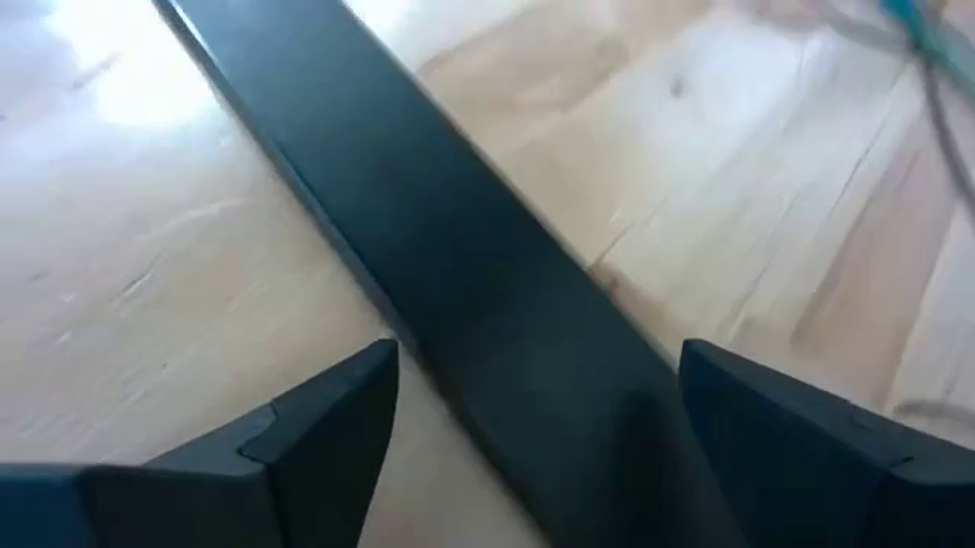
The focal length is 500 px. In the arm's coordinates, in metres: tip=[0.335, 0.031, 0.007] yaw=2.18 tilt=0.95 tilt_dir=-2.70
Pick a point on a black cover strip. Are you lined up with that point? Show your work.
Black cover strip: at (556, 385)
Going straight down, the gripper lands at: (523, 381)
Offset right in the picture ≈ 0.009 m
Offset up in the picture ≈ 0.000 m
Picture right, in the arm's axes = (cos(yaw), sin(yaw)) = (cos(2.18), sin(2.18)) = (-0.572, 0.820)
Picture up, in the arm's axes = (-sin(yaw), cos(yaw)) = (-0.820, -0.572)
Move = offset right × picture right + offset up × picture up = 0.009 × (-0.572, 0.820) + 0.000 × (-0.820, -0.572) = (-0.005, 0.007) m
Target = tip + move = (0.335, 0.031) + (-0.005, 0.007) = (0.330, 0.038) m
Length of the move = √((-0.005)² + 0.007²) = 0.009 m
Lined up (within 0.02 m)? 0.009 < 0.02, so yes
